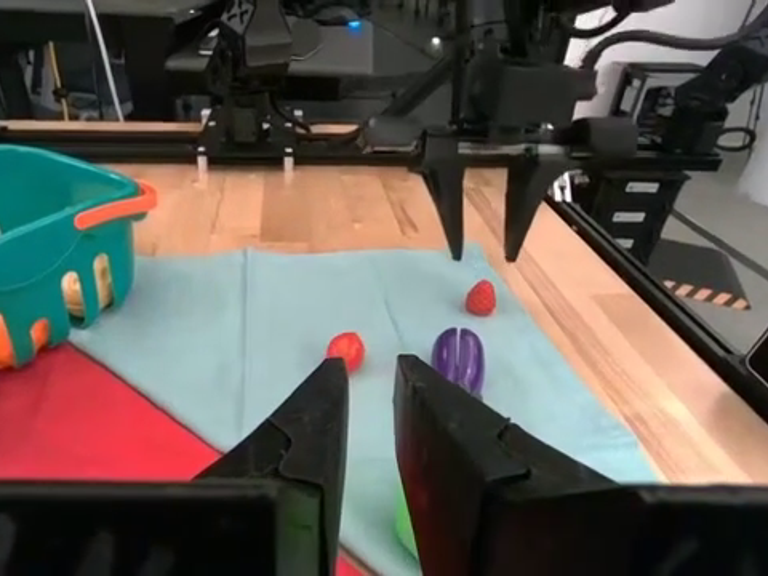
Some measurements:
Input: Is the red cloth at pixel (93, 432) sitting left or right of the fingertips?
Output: left
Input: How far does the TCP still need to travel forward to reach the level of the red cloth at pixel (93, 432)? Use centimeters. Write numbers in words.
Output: fifteen centimetres
